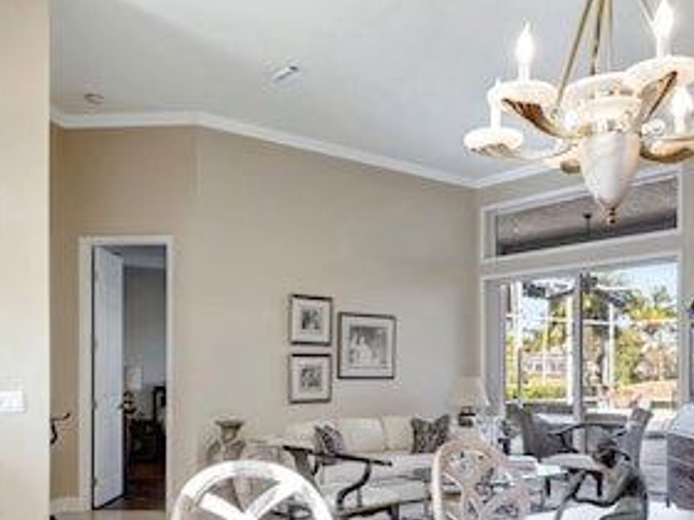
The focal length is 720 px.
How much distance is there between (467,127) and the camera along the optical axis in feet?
21.3

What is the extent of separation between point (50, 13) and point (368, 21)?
194 centimetres

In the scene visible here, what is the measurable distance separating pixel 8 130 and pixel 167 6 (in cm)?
125

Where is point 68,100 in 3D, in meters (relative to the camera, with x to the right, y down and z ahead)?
(-2.19, -1.23, 6.05)

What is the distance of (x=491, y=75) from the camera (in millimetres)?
5386

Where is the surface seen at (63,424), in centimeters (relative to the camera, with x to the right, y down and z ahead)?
(-238, 141, 609)

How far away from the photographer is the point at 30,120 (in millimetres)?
4041

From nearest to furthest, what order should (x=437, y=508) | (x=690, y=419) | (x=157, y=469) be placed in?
(x=437, y=508) → (x=690, y=419) → (x=157, y=469)

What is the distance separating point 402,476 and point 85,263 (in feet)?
10.6

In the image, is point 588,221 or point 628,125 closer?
point 628,125

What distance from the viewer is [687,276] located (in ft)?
19.9

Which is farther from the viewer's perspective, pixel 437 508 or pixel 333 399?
pixel 333 399

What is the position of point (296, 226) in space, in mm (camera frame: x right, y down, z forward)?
(-452, -278, 6777)

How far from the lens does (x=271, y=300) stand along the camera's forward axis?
6495mm

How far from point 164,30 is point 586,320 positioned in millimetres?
4828

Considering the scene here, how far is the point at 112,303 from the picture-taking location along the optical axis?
6810 millimetres

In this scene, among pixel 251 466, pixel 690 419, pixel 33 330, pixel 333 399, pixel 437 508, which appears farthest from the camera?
pixel 333 399

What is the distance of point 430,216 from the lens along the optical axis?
25.7ft

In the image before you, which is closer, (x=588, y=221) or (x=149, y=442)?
(x=588, y=221)

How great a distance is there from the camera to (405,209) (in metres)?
7.63

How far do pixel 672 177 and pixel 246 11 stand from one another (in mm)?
4042

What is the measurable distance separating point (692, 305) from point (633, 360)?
4.61 feet

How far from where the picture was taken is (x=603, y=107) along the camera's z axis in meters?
2.21
